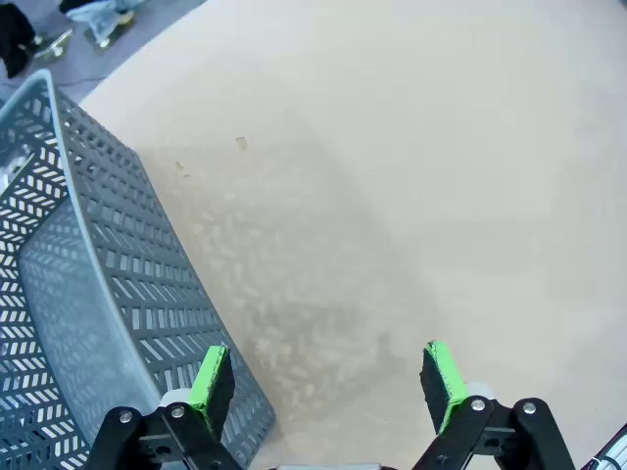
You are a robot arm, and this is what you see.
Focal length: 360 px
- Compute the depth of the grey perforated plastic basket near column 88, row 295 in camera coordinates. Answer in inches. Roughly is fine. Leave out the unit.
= 11
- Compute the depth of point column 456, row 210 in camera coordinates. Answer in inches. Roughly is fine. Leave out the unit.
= 10
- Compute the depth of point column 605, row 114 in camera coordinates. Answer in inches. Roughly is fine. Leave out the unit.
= 9
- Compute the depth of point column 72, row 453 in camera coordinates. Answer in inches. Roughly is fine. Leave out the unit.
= 9
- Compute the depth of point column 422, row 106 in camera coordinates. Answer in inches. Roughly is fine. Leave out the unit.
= 10
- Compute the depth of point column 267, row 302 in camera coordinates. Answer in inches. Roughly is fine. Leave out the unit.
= 10
